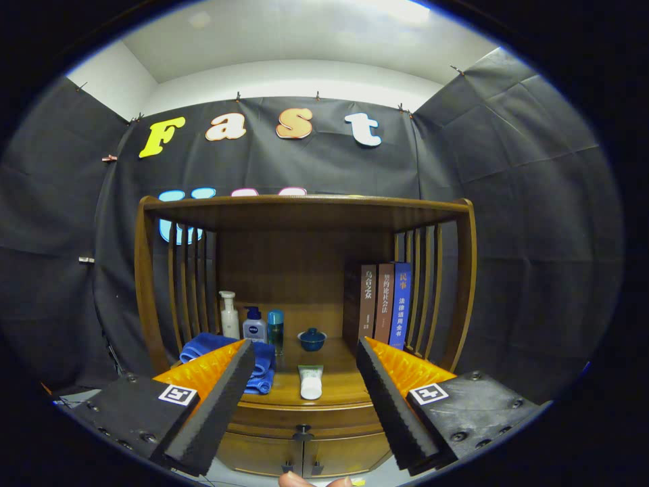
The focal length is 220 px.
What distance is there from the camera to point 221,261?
2.062 feet

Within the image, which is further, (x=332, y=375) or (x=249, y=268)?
(x=249, y=268)

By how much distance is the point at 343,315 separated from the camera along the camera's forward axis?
2.106 feet

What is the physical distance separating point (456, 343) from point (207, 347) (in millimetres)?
513

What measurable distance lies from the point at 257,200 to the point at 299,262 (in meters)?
0.37

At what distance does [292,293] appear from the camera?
2.109ft

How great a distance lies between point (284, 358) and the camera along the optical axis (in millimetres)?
501

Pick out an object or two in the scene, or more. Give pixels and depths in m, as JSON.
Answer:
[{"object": "teal bowl", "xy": [311, 338], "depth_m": 0.561}, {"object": "tube", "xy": [310, 382], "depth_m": 0.374}]

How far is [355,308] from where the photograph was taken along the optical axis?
1.734ft

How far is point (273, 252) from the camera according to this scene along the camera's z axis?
649 mm

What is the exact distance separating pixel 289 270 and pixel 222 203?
383 mm

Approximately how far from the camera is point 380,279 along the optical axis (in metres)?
0.50

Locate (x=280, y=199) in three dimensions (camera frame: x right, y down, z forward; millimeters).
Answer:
(-63, -73, 308)

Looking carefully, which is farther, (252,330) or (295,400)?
(252,330)

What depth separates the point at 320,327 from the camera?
0.64 m

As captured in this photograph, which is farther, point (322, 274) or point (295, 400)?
point (322, 274)

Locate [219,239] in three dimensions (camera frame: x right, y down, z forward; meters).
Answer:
(-0.325, -0.018, 0.635)

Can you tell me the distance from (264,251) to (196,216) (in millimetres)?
286
